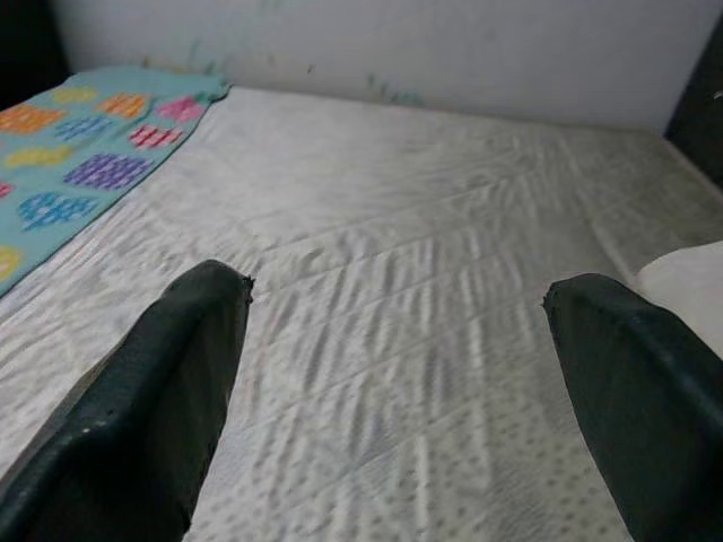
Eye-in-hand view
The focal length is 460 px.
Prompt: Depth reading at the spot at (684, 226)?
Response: From the lens, the spot at (684, 226) is about 90.7 cm away.

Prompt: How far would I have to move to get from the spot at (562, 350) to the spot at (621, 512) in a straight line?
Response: The spot at (562, 350) and the spot at (621, 512) are 3.2 cm apart.

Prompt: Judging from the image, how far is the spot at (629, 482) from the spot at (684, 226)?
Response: Measured in 3D, the distance from the spot at (629, 482) to the spot at (684, 226) is 102.8 cm.

